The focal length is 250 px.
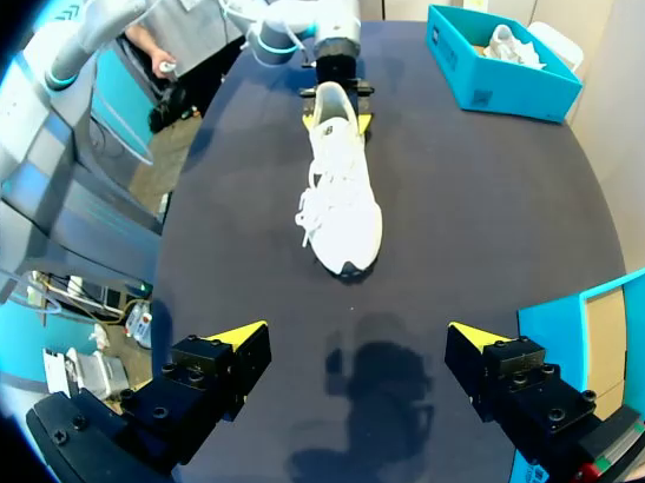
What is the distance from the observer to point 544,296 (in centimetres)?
26.0

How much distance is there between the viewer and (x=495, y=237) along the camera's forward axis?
312mm

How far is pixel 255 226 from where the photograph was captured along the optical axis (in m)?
0.407

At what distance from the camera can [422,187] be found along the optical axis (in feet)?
1.201

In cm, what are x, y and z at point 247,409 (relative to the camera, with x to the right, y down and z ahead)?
(-12.6, 25.6, 30.8)

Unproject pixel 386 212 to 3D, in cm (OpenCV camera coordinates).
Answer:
(9.6, -4.4, 36.5)

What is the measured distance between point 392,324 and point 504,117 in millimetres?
490

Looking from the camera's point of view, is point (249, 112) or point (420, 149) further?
point (249, 112)

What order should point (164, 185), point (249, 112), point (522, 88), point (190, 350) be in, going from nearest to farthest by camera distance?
point (190, 350), point (522, 88), point (249, 112), point (164, 185)

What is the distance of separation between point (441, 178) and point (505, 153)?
0.159 meters

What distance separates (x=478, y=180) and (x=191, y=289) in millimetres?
531

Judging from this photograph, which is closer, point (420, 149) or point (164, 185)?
point (420, 149)

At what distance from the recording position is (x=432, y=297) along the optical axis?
0.309 meters

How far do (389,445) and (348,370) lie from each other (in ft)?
0.437

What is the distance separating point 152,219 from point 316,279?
2.367 feet

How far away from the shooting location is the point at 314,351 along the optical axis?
320 mm

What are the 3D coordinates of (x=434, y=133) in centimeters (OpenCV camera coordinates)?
(20.4, -20.3, 39.8)

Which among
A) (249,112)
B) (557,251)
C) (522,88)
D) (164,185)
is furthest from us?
(164,185)

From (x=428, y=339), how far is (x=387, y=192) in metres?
0.230

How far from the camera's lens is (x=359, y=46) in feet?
1.222

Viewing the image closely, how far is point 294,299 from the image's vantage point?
352 millimetres

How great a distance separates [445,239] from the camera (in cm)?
33.1

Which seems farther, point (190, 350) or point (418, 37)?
point (418, 37)
